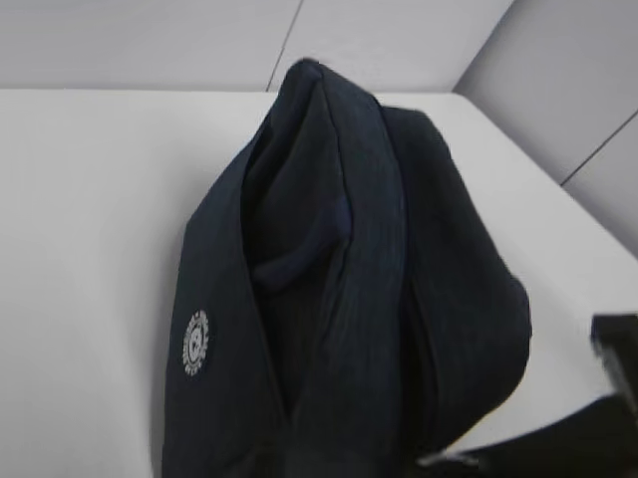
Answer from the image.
The Euclidean distance from the surface at (513, 251) to the surface at (489, 42) measures 41.6 centimeters.
Measured in 3D, the distance from the surface at (181, 54) to the surface at (614, 190) is 60.7 centimeters.
From the viewpoint of this photo, the surface at (489, 42) is 81.3 centimeters away.
Depth-wise, of the surface at (173, 174) and the surface at (614, 190), the nearer is the surface at (173, 174).
When the surface at (116, 276) and the surface at (513, 251) are compared by camera distance, the farther is the surface at (513, 251).
Going straight from the surface at (579, 217) to the surface at (116, 276) covers 60.8 centimeters.
The surface at (181, 54) has a depth from the camera of 51.5 centimeters.
The photo places the surface at (579, 217) at a depth of 68.7 centimeters.
